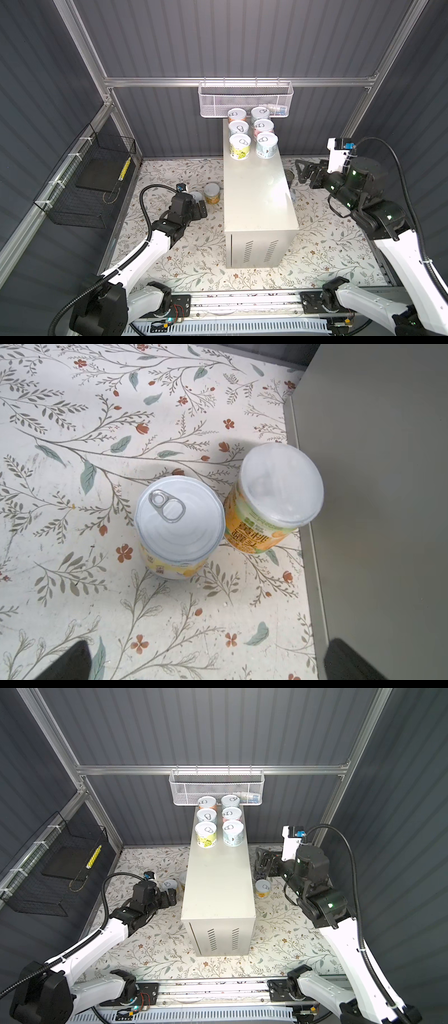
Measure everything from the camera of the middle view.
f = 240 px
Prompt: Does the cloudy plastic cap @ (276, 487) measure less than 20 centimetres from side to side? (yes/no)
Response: Yes.

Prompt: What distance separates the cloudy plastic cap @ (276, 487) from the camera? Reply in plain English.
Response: The cloudy plastic cap @ (276, 487) has a depth from the camera of 20.0 centimetres.

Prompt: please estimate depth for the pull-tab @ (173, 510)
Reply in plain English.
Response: The scene depth at the pull-tab @ (173, 510) is 20.1 centimetres.

